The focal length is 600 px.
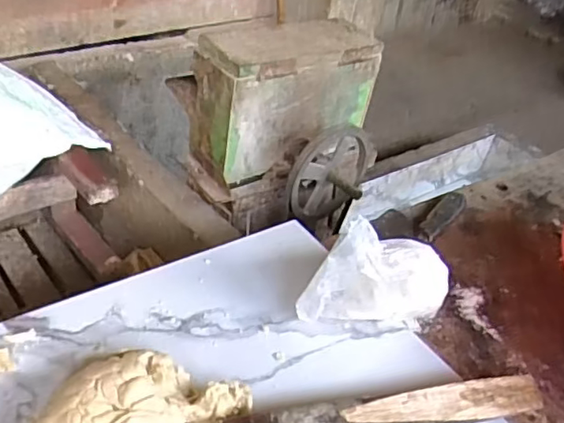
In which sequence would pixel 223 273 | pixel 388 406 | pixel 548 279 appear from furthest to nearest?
pixel 548 279 → pixel 223 273 → pixel 388 406

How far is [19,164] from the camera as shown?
100.9 cm

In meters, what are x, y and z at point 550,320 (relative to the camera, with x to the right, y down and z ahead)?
(0.311, 0.126, 0.694)

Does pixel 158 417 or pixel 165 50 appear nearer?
pixel 158 417

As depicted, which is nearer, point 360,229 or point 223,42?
point 360,229

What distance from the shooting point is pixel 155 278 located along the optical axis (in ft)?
2.121

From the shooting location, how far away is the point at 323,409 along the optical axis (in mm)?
503

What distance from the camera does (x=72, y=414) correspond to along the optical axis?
460 mm

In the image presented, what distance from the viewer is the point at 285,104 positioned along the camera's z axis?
3.523ft

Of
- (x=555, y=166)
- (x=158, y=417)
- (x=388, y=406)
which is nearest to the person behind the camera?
(x=158, y=417)

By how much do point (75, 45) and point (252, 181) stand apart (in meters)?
0.812

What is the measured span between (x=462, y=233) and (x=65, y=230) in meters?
0.757

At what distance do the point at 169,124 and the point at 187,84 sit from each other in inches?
28.98

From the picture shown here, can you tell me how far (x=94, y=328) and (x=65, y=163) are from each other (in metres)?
0.531

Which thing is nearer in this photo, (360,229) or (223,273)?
(360,229)

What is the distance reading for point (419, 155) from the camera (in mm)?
2242

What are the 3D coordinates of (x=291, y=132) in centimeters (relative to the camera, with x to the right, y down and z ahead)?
(1.8, -15.0, 112.9)

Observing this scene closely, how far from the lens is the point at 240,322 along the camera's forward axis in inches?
24.22

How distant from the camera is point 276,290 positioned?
654mm

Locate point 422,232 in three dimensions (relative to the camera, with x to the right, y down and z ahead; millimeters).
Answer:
(182, 27, 774)

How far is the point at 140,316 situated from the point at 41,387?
0.115m

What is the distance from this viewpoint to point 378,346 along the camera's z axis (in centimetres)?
61.3

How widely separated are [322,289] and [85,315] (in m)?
0.236
